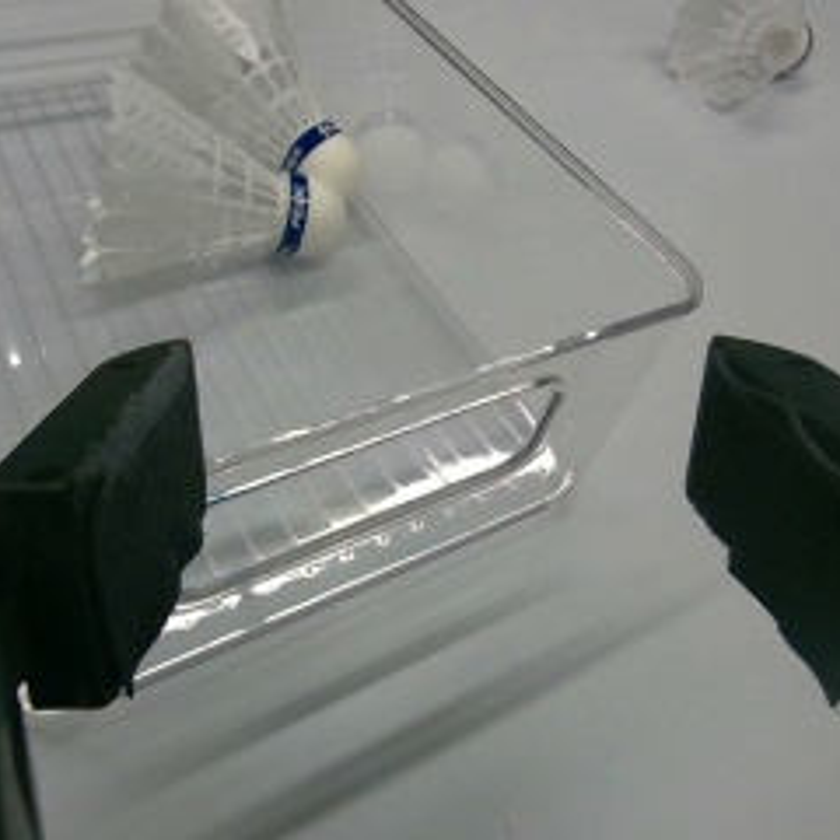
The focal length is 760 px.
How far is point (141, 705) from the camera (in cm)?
16.6
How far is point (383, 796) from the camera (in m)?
0.161
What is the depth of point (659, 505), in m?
0.219
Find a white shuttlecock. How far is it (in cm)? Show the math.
Pixel: (743, 40)
Opposite edges: (670, 54), (806, 54)
Size in the image = 806 - 670 = 136 px
Real size ≈ 6.8 cm
Distance = focal length × real size / size in the image = 760 × 6.8 / 136 = 38.0 cm
